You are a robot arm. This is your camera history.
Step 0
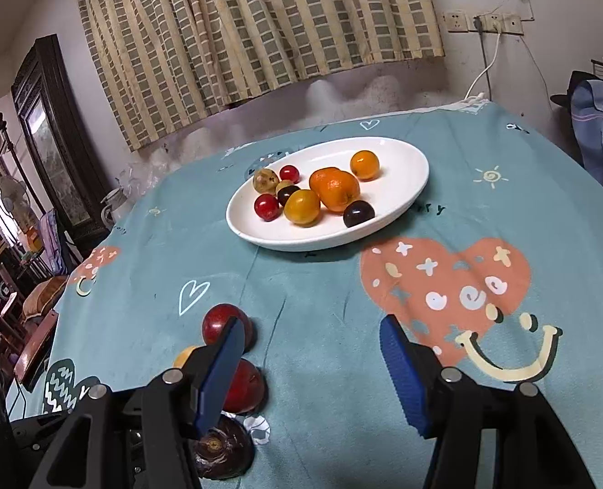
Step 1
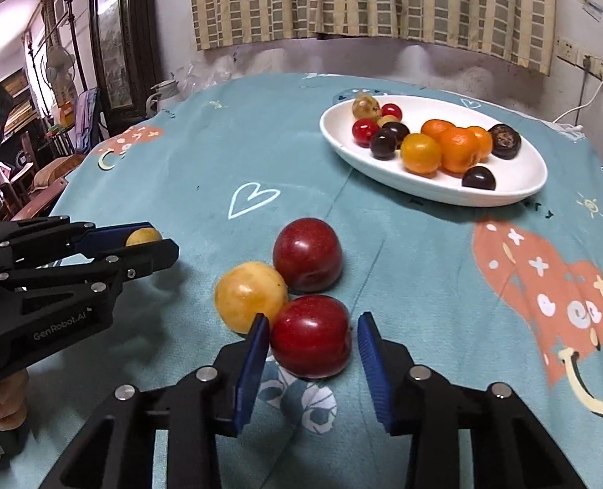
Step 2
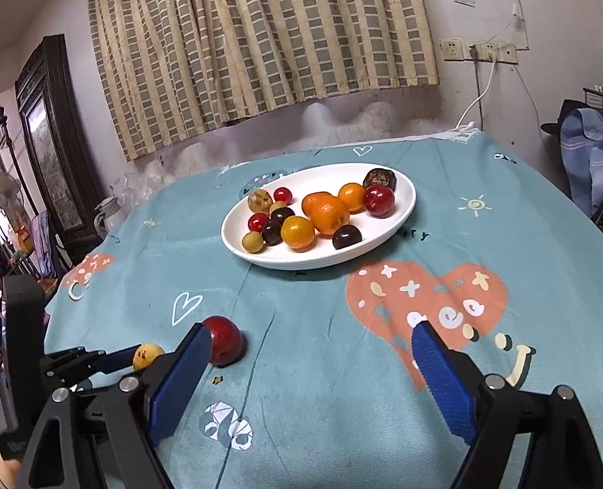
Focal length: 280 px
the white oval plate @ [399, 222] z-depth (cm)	27
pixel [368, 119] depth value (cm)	101
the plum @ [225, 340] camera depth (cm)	21
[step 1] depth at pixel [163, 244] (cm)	15
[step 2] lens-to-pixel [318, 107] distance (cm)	102
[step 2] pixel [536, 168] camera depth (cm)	90
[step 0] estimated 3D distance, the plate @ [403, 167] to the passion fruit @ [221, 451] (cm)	35
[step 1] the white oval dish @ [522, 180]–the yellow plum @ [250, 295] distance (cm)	28
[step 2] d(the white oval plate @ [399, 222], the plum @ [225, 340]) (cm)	20
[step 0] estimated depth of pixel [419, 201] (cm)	28
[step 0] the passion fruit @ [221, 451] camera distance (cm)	13
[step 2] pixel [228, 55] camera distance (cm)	81
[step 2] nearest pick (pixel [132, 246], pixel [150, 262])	pixel [150, 262]
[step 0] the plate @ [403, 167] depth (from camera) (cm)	33
